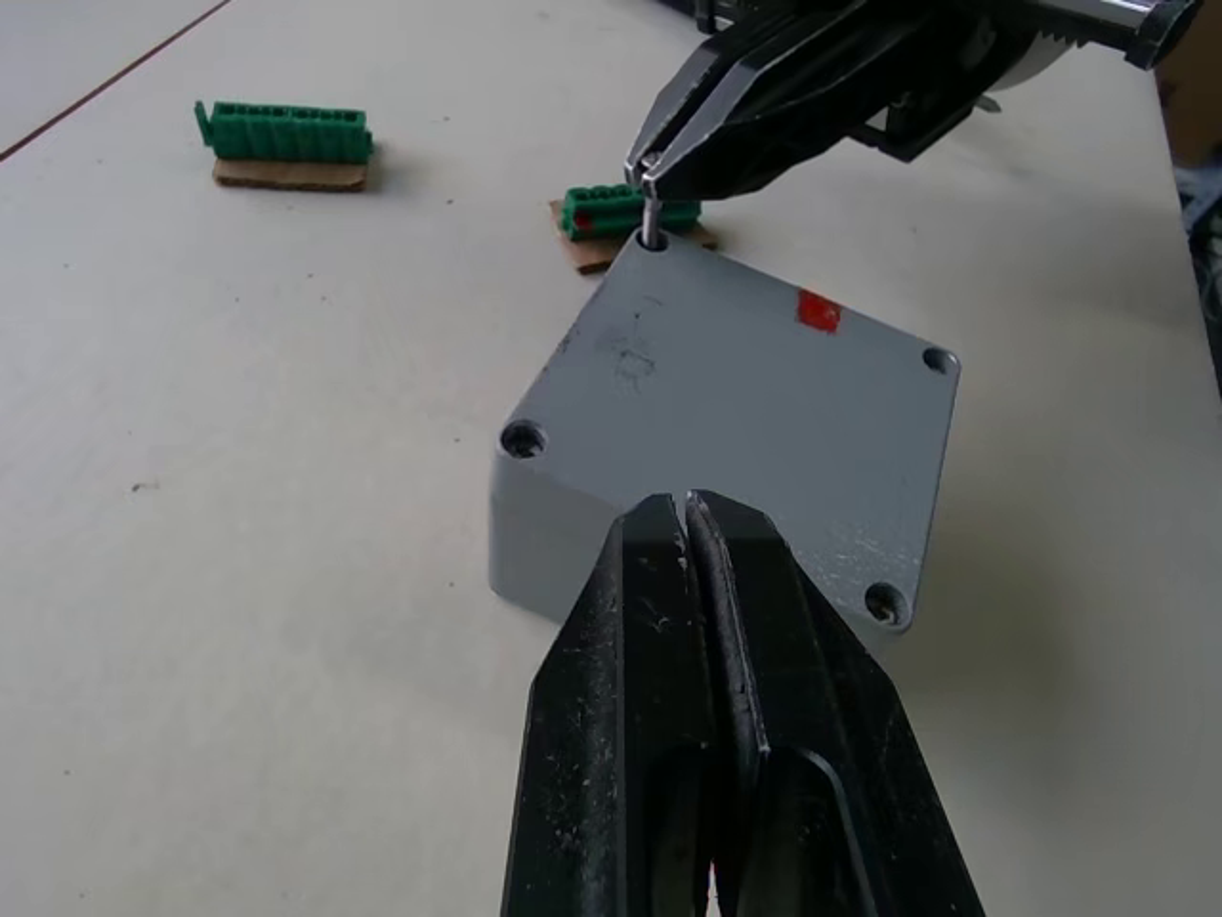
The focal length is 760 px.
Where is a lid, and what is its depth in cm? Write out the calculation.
Position in the image: (764, 411)
Edge pixels: (566, 338), (934, 503)
Size in the image = √((934 - 566)² + (503 - 338)²) = 403 px
Actual size ≈ 7.6 cm
Depth = focal length × actual size / size in the image = 760 × 7.6 / 403 = 14.3 cm
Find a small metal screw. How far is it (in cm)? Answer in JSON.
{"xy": [650, 222], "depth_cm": 16.2}
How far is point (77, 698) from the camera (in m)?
0.15
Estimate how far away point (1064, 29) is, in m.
0.15
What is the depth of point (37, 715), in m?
0.14
